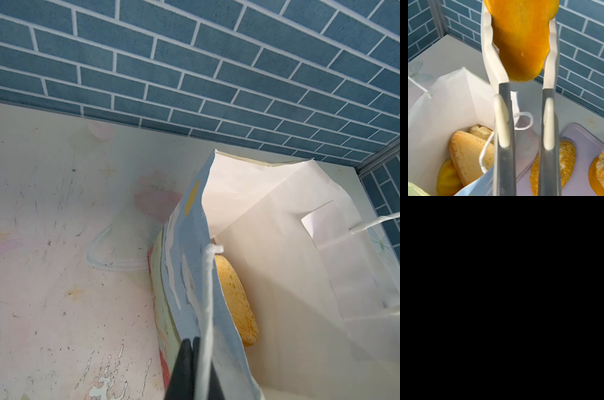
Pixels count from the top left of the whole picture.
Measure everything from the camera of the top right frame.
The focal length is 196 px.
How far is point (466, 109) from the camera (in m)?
0.411
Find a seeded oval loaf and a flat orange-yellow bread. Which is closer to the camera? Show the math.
Seeded oval loaf: pixel (567, 159), depth ~ 50.8 cm
Flat orange-yellow bread: pixel (519, 9), depth ~ 13.1 cm
Compare the depths: 13.1 < 50.8
Answer: flat orange-yellow bread
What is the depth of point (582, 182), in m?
0.536
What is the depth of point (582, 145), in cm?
59.7
